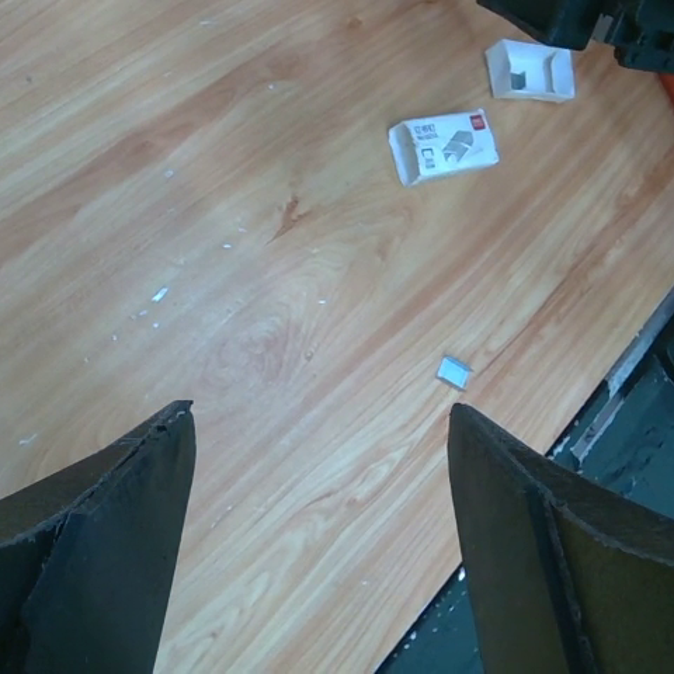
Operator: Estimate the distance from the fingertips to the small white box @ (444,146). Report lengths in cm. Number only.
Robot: 21.3
